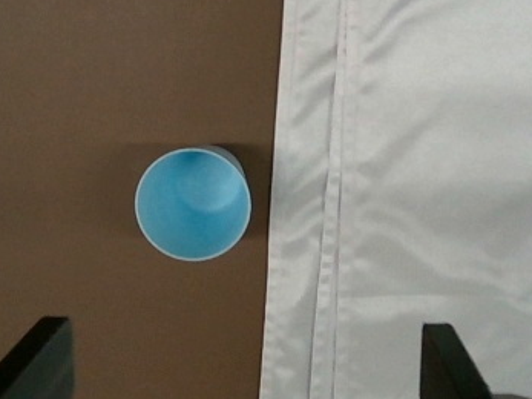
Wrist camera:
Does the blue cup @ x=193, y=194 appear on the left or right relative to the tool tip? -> Hmm, left.
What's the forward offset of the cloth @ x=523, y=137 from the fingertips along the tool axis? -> Around 309 millimetres forward.
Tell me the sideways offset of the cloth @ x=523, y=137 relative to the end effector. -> About 198 millimetres right.
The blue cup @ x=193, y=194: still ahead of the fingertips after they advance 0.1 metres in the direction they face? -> yes
